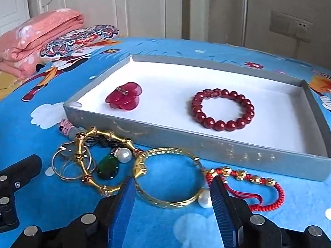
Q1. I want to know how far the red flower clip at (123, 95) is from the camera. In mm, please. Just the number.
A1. 230

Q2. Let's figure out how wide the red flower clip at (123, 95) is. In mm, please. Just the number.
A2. 43

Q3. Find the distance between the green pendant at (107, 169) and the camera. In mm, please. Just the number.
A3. 168

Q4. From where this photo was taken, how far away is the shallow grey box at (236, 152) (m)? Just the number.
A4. 0.161

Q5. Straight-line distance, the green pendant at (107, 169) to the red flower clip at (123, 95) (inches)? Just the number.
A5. 3.9

